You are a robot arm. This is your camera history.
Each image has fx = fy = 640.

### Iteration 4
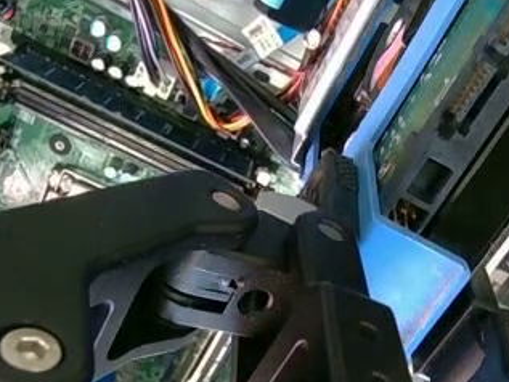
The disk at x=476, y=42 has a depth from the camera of 12.9 centimeters.
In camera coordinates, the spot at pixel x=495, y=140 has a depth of 13.3 centimeters.

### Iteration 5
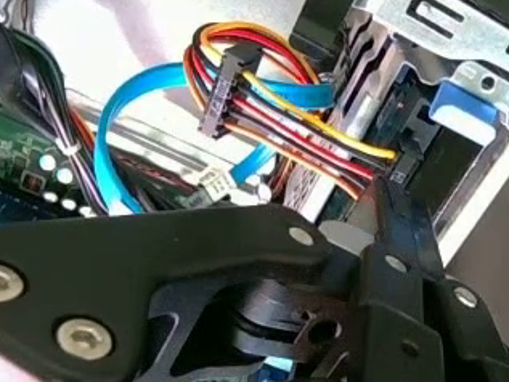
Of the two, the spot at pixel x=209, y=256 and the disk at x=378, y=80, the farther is the disk at x=378, y=80.
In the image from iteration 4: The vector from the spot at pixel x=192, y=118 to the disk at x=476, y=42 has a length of 23.0 centimeters.
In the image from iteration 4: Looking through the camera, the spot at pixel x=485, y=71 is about 13.0 centimeters away.
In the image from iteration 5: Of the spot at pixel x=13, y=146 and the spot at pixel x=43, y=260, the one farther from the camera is the spot at pixel x=13, y=146.
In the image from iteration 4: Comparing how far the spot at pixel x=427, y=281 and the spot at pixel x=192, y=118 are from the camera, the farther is the spot at pixel x=192, y=118.
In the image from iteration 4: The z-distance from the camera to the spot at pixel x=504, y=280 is 20.4 centimeters.
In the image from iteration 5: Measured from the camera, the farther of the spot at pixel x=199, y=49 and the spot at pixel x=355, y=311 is the spot at pixel x=199, y=49.
